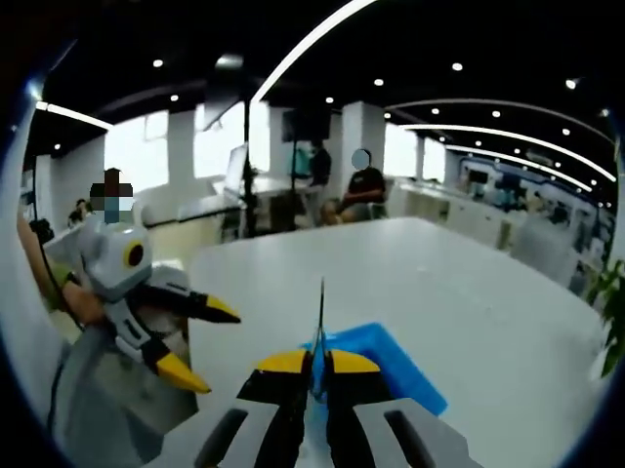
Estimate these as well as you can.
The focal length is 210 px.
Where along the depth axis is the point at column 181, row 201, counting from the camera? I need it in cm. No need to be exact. Its depth is about 337 cm.
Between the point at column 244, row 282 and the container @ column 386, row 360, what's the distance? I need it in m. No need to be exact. ~0.36 m
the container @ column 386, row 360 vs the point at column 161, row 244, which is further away I think the point at column 161, row 244.
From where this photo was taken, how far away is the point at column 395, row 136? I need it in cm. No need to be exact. It's 426 cm away.
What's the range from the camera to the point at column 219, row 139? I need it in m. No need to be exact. 3.26 m, roughly.
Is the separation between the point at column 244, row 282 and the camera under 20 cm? no
